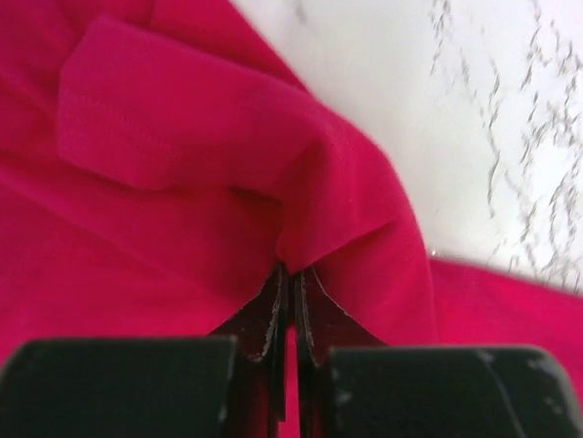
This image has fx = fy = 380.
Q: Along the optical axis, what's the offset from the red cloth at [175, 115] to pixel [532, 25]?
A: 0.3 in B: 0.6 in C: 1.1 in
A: C
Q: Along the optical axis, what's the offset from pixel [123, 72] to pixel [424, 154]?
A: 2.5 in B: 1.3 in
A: B
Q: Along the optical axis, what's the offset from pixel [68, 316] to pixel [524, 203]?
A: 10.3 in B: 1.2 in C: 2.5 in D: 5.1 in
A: B
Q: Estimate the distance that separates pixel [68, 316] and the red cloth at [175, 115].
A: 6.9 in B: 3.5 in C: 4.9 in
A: B
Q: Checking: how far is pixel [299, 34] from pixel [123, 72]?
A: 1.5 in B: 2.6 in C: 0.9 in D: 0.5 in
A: B
